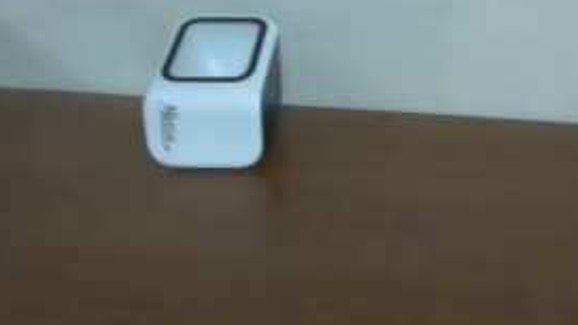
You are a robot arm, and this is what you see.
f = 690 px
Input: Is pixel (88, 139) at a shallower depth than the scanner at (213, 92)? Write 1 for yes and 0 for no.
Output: 0
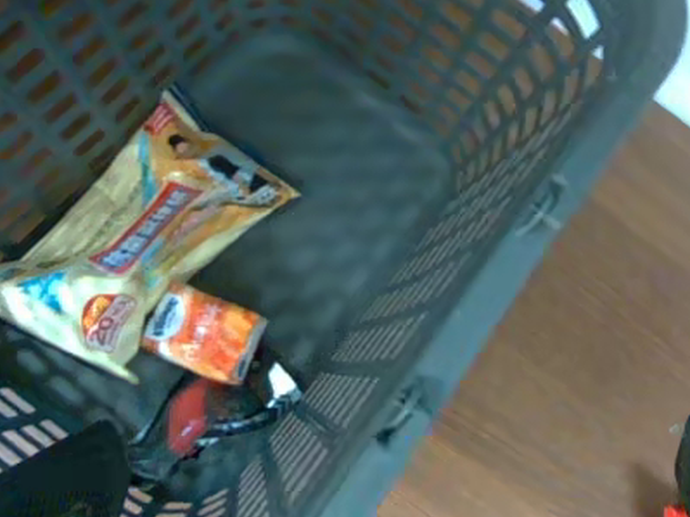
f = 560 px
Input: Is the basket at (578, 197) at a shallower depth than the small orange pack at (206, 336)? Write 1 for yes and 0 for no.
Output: 1
